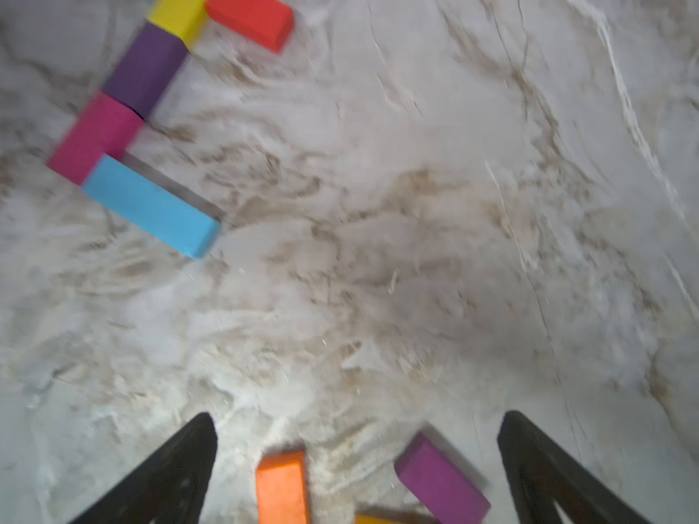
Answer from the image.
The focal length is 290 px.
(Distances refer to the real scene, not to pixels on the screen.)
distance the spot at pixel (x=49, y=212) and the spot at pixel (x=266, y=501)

around 237 mm

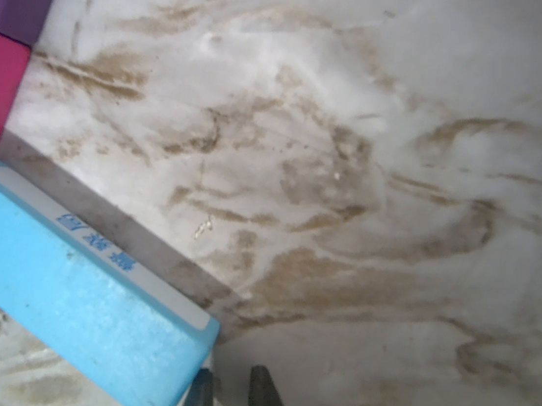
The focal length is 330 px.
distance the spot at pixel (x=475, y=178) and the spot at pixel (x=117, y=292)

around 95 mm

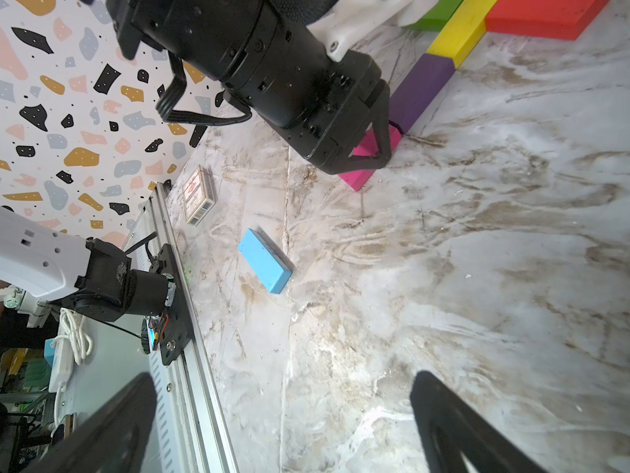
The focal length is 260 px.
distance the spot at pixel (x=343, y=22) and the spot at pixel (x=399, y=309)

around 189 mm

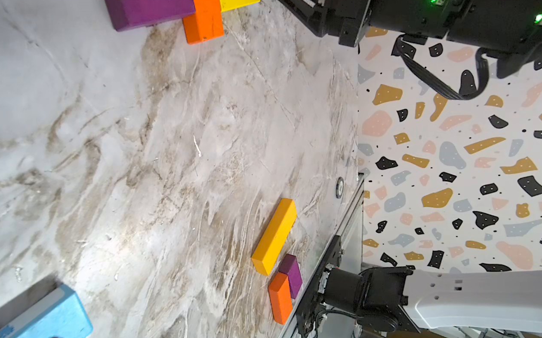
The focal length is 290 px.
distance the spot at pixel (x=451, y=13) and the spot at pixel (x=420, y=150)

around 514 mm

